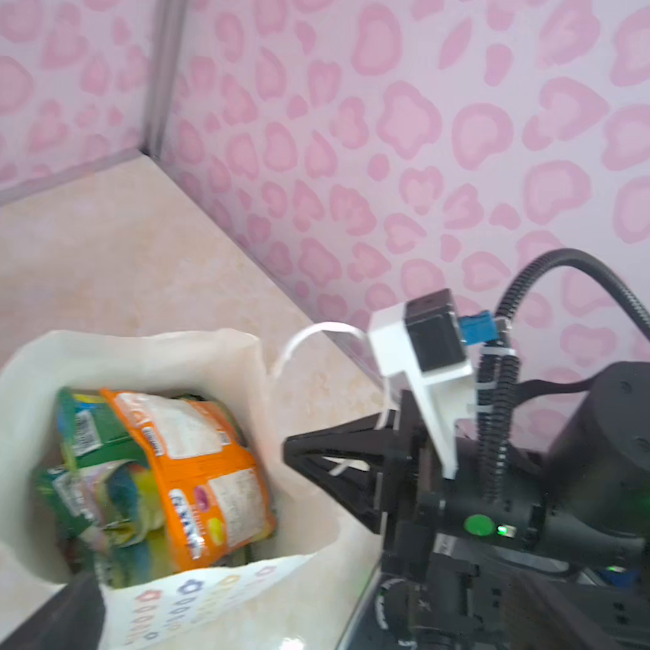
how far the orange pouch from gripper fingers ~22.8 cm
